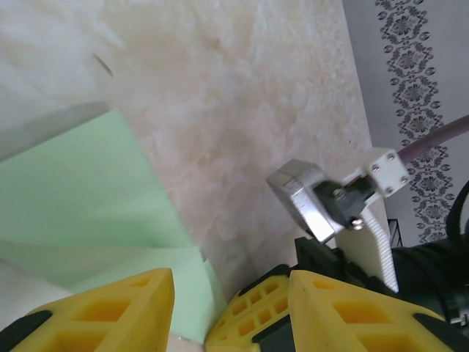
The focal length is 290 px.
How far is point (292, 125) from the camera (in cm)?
28.7
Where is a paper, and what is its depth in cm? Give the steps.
Position in the image: (90, 220)
Edge pixels: (51, 282), (174, 209)
Span in pixels = √((174 − 51)² + (282 − 209)²) = 143 px
Actual span ≈ 6.8 cm
Depth = focal length × actual span ÷ span in pixels = 290 × 6.8 ÷ 143 = 13.8 cm
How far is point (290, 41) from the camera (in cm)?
30.5
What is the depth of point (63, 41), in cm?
12.7
